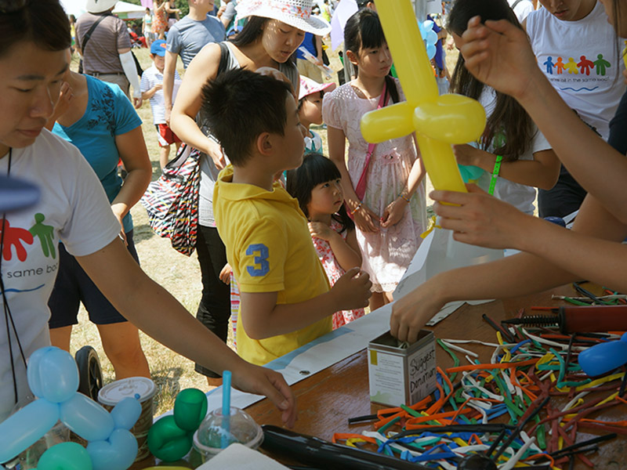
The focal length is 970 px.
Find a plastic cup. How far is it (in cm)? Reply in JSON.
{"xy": [145, 401], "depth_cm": 147.8}
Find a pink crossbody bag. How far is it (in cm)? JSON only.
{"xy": [368, 154], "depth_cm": 313.8}
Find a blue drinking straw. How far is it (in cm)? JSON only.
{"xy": [226, 409], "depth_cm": 141.6}
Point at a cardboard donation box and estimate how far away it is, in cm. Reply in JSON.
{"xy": [401, 369], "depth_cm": 159.7}
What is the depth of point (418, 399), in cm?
162.5
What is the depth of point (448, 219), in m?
1.547
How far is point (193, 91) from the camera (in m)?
2.686
